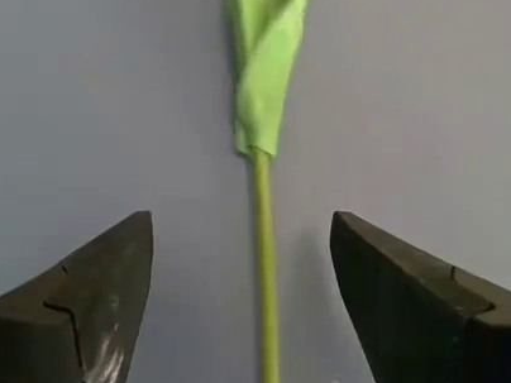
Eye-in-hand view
[request] In the gripper's frame of reference, is the stem seen at column 263, row 262 up or down from the jaws' axis, and how much? Give it in cm.
[reply] Down: 1.3 cm
[request] In your own frame, how far and which ways do you need to move to touch the leaf seen at column 267, row 33? Give it in cm.
[reply] Right: 0.9 cm / up: 4.8 cm / forward: 4.2 cm
[request] How far must the arm move sideways so the gripper is aligned with the stem seen at column 263, row 262? Give it in cm.
[reply] Right: 0.6 cm
